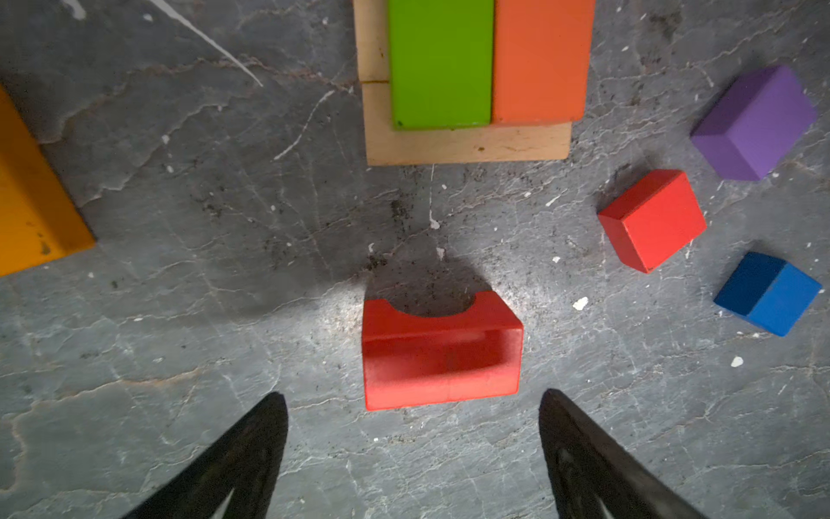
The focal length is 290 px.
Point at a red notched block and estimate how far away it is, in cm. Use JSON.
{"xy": [430, 359], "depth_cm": 10.6}
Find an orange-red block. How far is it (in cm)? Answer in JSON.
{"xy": [652, 220], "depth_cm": 11.9}
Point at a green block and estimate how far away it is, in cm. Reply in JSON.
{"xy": [439, 31], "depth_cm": 8.0}
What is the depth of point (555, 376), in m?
0.153
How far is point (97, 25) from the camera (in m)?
0.094
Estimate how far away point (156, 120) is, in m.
0.102
